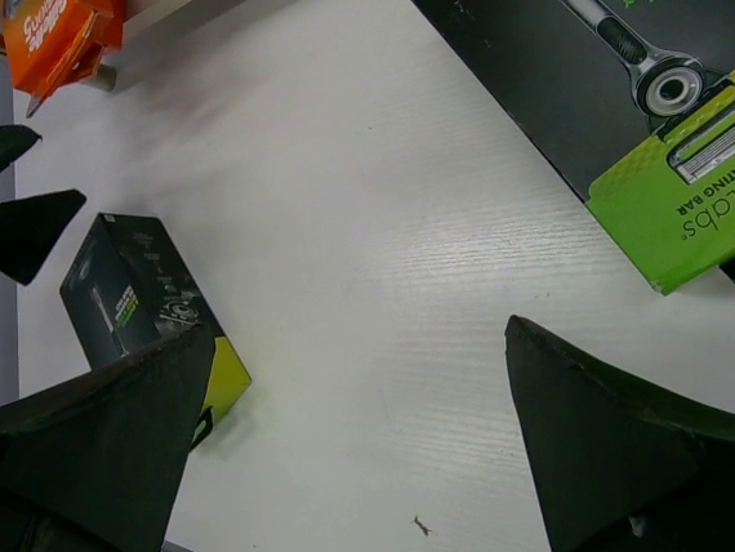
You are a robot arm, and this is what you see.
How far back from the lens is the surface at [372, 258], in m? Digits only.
0.322
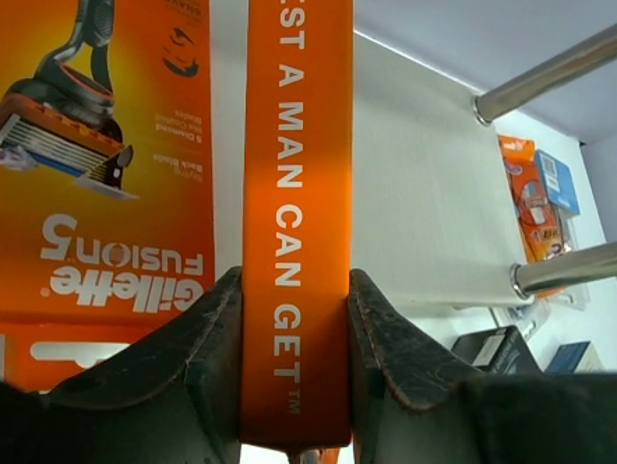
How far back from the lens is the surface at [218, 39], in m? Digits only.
0.298
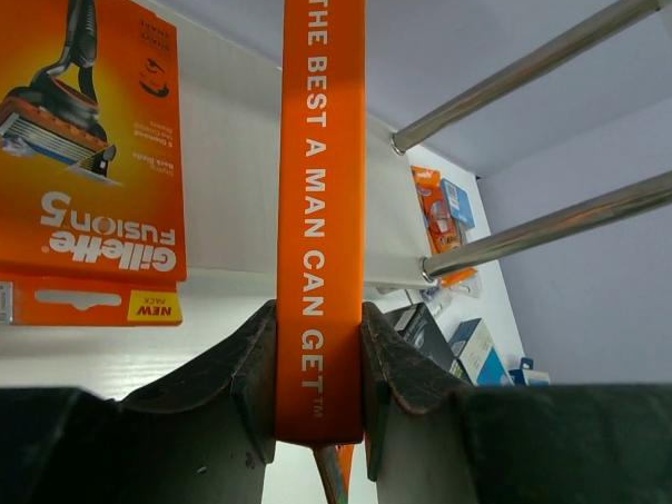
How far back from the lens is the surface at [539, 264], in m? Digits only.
0.826
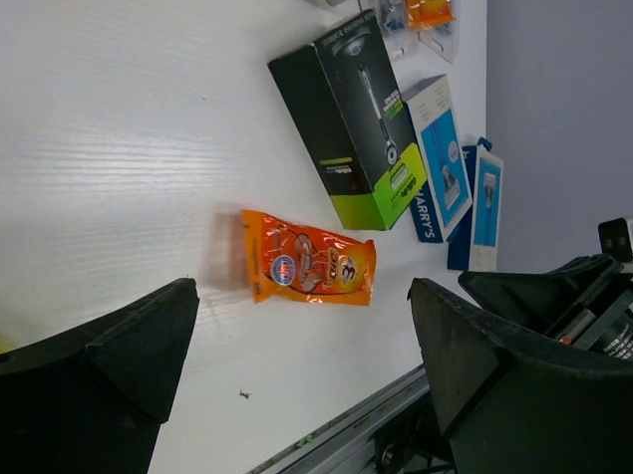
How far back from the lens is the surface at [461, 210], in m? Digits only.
0.537
